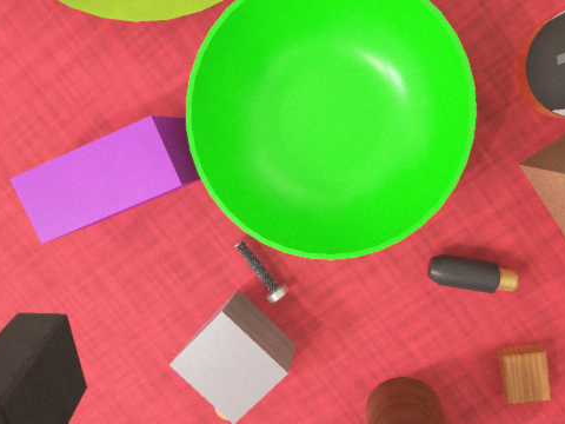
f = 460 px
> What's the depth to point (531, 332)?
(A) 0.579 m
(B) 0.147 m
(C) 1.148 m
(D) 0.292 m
D
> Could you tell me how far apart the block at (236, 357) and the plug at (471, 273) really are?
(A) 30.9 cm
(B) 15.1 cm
B
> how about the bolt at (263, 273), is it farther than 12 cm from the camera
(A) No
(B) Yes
B
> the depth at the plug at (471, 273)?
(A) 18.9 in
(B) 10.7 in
B
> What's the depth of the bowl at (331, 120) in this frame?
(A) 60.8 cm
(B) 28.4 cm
B
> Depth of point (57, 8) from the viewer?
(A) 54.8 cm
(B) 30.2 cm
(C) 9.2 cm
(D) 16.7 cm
B
